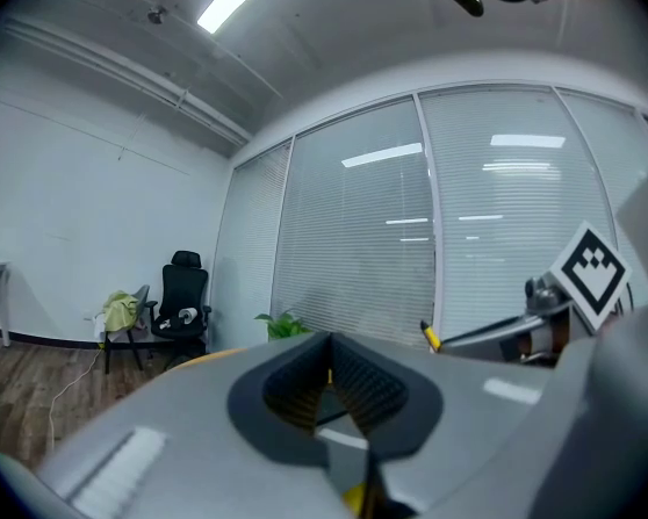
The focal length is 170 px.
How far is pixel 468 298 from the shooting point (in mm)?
660

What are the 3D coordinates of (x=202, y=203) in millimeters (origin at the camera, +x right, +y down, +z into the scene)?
(-1528, -675, 1873)

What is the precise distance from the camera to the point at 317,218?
1.145 metres

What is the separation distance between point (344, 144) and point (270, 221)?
2.766 feet

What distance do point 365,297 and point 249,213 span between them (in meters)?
1.346

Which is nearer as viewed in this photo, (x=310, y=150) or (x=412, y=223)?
(x=412, y=223)

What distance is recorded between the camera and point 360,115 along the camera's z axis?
3.478 ft

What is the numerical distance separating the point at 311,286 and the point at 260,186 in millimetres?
1134

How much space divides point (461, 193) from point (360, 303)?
0.780 metres

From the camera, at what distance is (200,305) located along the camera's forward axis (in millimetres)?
1731

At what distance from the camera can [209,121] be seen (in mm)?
1459

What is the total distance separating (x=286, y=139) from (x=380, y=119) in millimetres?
925

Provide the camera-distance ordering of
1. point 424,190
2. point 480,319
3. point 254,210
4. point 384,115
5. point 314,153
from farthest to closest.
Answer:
point 254,210
point 314,153
point 384,115
point 424,190
point 480,319

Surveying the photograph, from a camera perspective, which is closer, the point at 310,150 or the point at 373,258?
the point at 373,258

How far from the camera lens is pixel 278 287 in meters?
1.258

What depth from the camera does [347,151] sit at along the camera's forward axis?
108.2 cm

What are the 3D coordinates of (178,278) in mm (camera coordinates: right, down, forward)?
(-1589, 232, 1602)

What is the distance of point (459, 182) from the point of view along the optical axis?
27.99 inches

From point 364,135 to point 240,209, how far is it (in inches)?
54.57

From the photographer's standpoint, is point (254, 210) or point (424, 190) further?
point (254, 210)

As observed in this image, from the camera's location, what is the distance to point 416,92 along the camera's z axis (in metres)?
0.805

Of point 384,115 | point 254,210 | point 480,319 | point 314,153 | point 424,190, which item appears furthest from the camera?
point 254,210

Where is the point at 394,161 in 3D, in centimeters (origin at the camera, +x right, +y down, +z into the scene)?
(41.9, -57.4, 90.1)
